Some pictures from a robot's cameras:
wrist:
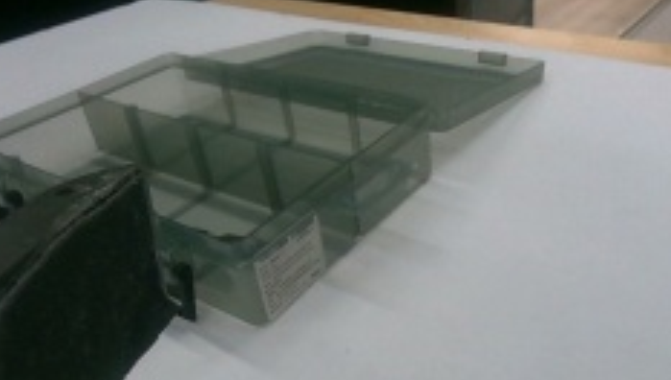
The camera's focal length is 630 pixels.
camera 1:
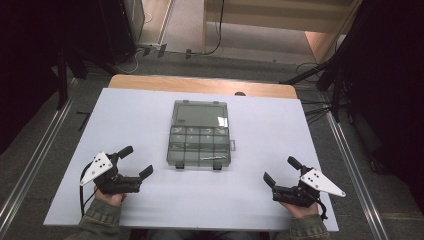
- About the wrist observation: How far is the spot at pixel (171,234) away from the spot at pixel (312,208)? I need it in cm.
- roughly 5.2cm
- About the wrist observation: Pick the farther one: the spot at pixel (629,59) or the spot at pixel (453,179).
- The spot at pixel (629,59), by depth.
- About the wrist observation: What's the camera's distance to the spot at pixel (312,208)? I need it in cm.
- The depth is 24.3cm.
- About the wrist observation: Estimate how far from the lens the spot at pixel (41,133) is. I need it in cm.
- About 36.0cm from the camera.
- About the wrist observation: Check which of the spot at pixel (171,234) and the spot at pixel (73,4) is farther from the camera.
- The spot at pixel (73,4) is the farther one.
